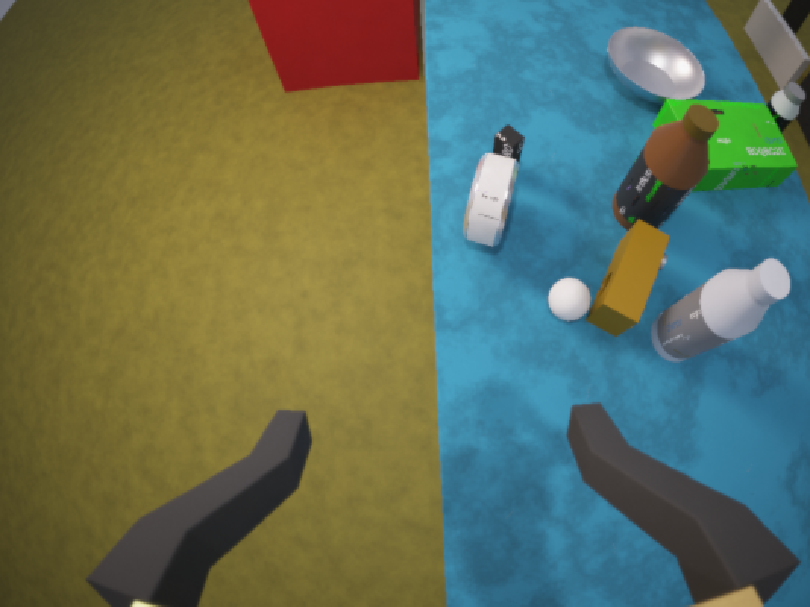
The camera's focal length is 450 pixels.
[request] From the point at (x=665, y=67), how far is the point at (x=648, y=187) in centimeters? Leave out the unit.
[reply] 29.1
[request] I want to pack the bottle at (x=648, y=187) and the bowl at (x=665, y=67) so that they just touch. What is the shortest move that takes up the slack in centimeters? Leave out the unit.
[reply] 11.4
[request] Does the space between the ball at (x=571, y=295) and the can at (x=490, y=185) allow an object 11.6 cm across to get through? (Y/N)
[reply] N.
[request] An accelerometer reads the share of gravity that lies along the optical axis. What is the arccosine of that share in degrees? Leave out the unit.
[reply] 18
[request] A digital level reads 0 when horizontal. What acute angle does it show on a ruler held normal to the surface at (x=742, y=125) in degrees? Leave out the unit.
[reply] 90
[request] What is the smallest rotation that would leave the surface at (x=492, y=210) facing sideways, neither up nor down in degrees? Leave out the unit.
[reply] 48
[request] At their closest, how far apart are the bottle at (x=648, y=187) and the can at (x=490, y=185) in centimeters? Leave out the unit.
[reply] 11.2
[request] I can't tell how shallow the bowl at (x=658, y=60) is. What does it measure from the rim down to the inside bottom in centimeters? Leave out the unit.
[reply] 3.9
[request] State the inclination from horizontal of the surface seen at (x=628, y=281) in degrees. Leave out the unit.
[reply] 0
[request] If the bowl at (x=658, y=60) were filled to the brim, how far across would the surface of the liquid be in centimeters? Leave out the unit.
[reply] 13.6
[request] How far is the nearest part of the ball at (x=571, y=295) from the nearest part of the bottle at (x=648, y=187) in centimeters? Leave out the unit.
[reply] 9.4
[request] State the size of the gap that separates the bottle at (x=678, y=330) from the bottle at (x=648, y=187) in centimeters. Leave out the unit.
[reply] 8.5
